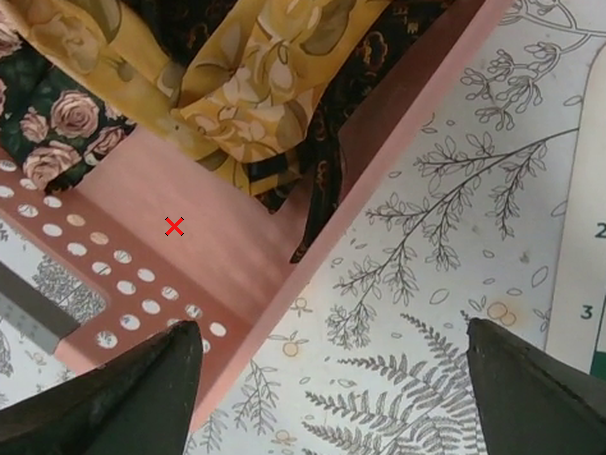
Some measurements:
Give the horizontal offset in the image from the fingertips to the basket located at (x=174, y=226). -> left: 3.2 inches
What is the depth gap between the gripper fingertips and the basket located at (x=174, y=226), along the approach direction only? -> approx. 4.4 inches
